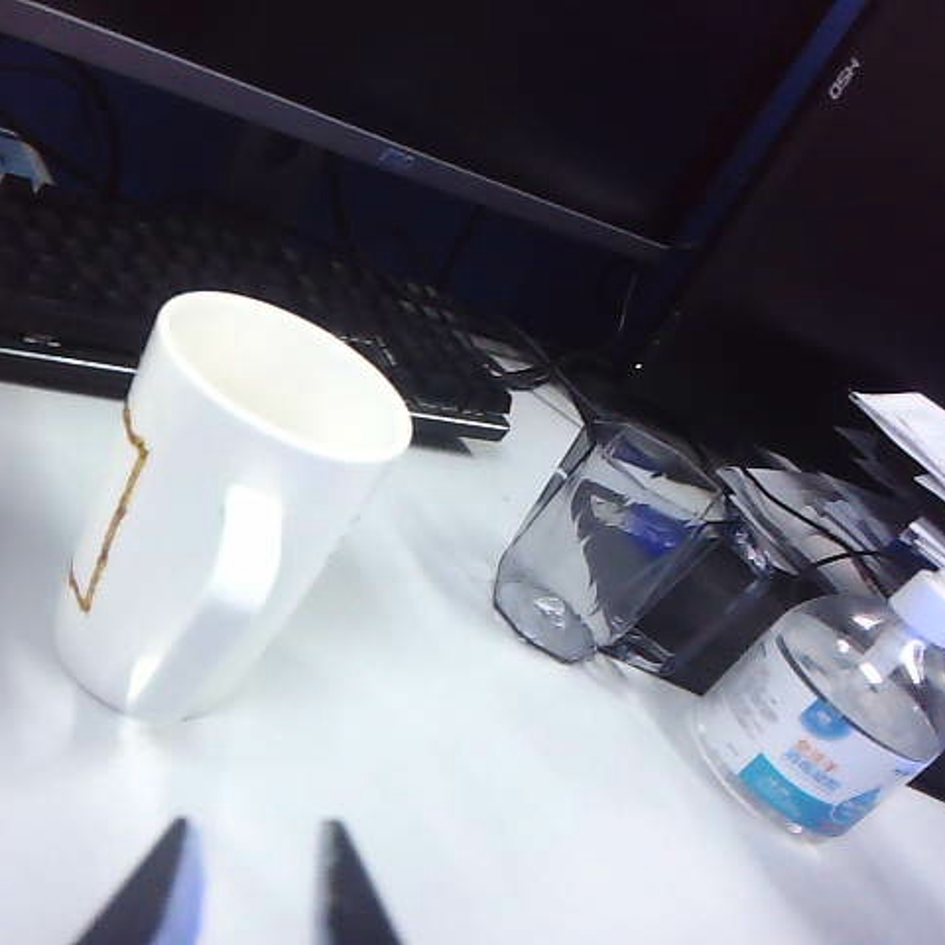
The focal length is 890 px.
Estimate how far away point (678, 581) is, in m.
0.441
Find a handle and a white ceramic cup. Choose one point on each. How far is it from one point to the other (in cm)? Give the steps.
Handle: pixel (168, 678), depth ≈ 24.7 cm
White ceramic cup: pixel (264, 432), depth ≈ 23.2 cm
Offset across the image ≈ 7.3 cm
Depth offset = 24.7 − 23.2 = 1.5 cm
Total distance = √(offset across the image² + depth offset²) = √(7.3² + 1.5²) = 7.5 cm
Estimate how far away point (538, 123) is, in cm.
55.9
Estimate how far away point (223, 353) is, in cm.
28.6
